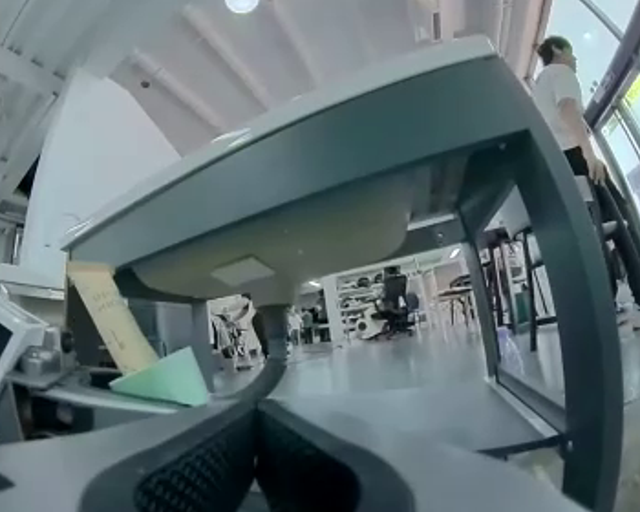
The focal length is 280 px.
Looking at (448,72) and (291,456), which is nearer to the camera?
(291,456)

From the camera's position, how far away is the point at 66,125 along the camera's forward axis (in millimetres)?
1298

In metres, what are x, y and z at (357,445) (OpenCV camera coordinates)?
(0.013, 0.056, 0.074)

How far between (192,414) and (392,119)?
245mm

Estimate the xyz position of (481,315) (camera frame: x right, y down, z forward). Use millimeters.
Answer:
(302, 106, 488)

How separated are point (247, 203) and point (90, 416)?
0.720 ft

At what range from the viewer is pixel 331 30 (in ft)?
15.59

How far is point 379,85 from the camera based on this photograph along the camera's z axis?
0.23 meters

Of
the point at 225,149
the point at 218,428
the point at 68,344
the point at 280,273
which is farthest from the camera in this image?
the point at 280,273

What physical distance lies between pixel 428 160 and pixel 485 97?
7.4 cm

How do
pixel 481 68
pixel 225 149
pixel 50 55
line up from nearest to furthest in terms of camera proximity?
1. pixel 481 68
2. pixel 225 149
3. pixel 50 55

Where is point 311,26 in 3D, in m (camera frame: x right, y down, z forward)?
(0.023, -4.486, 4.599)

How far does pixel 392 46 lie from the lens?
5.23m

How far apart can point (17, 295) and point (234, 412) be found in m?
0.94

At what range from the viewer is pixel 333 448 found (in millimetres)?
72

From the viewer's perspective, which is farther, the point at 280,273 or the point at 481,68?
the point at 280,273

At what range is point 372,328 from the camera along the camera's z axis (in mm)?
4967

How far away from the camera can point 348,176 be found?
0.751 feet

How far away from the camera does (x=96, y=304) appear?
0.18 meters

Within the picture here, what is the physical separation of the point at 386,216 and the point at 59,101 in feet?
8.30

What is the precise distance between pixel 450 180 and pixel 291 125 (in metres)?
0.28

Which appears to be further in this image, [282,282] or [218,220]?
[282,282]

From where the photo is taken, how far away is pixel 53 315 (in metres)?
0.62
